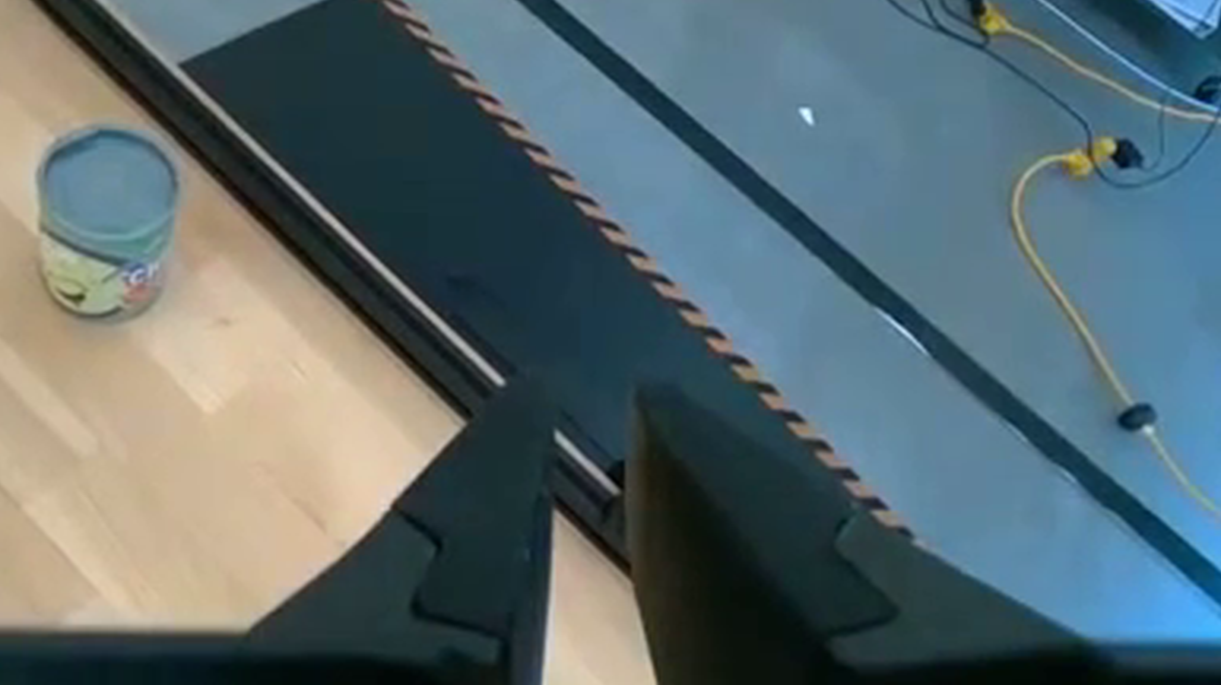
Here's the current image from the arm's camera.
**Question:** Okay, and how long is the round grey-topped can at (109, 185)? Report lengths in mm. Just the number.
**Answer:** 97

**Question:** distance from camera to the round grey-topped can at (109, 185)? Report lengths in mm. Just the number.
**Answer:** 476

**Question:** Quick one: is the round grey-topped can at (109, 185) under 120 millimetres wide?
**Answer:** yes

